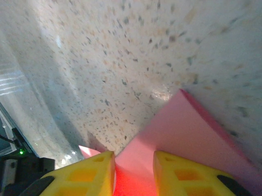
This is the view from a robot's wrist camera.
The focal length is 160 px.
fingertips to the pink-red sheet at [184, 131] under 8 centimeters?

yes

